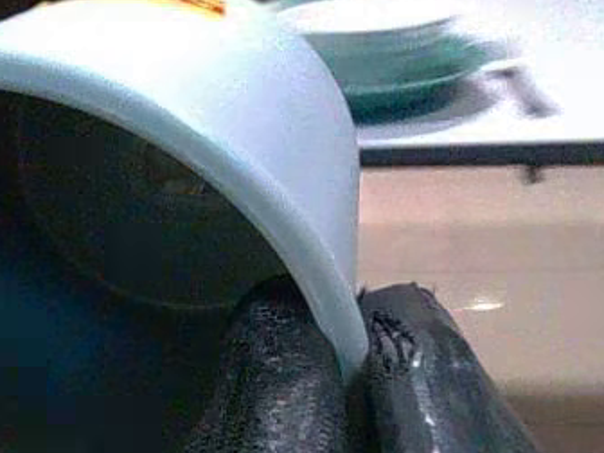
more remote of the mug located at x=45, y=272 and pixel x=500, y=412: the mug located at x=45, y=272
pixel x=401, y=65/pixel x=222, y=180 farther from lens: pixel x=401, y=65
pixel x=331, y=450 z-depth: 6 centimeters
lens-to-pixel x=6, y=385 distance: 12 centimeters
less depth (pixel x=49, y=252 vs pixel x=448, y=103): pixel x=49, y=252
